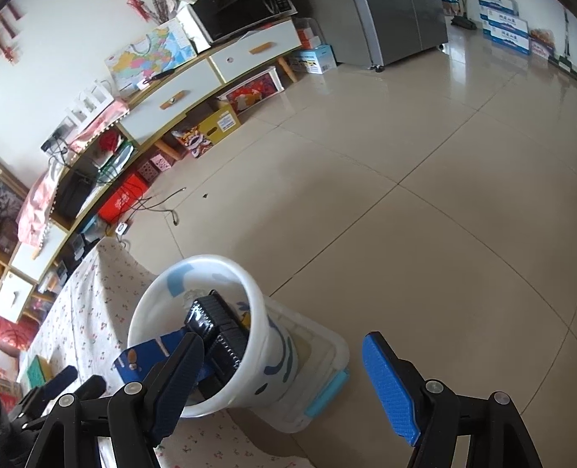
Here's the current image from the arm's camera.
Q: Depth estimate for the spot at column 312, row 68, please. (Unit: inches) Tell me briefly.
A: Close to 49.0 inches.
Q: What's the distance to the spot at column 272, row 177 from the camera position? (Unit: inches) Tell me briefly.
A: That's 32.4 inches.
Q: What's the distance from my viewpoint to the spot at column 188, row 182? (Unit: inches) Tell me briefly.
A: Close to 39.3 inches.
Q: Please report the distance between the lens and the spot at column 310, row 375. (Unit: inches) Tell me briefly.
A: It's about 13.3 inches away.
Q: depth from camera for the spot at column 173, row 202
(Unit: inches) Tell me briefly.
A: Depth: 37.7 inches.
